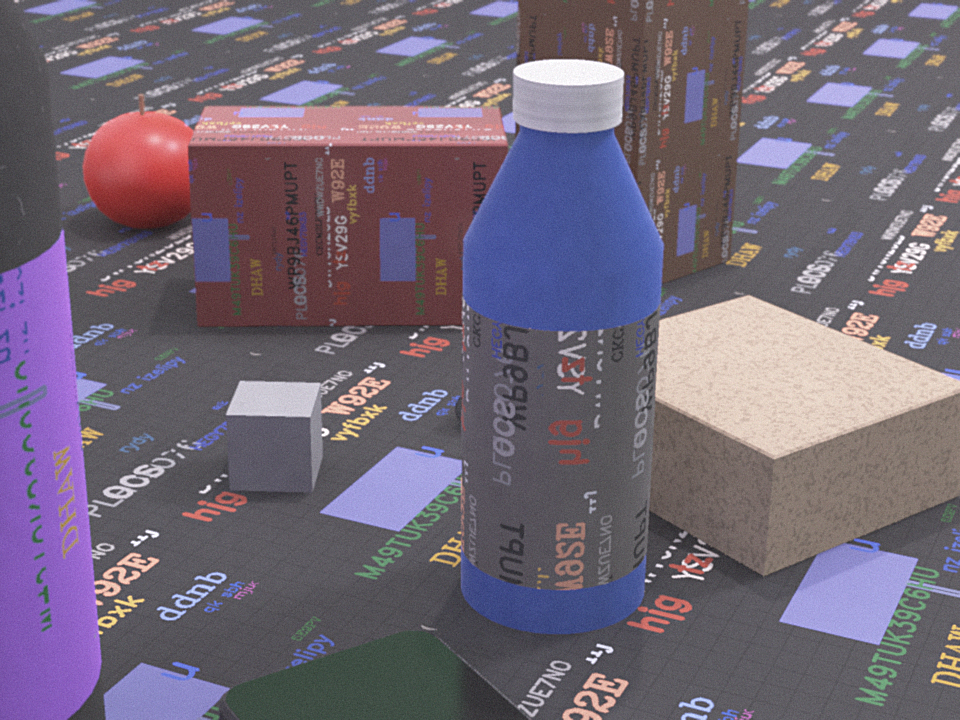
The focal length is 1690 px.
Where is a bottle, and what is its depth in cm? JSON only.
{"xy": [559, 364], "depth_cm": 46.5}
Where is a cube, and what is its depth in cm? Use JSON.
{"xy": [274, 436], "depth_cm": 57.3}
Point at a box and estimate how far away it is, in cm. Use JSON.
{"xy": [793, 434], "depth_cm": 52.9}
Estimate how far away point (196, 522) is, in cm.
56.0
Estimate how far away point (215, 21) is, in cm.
131.0
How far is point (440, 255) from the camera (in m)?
0.712
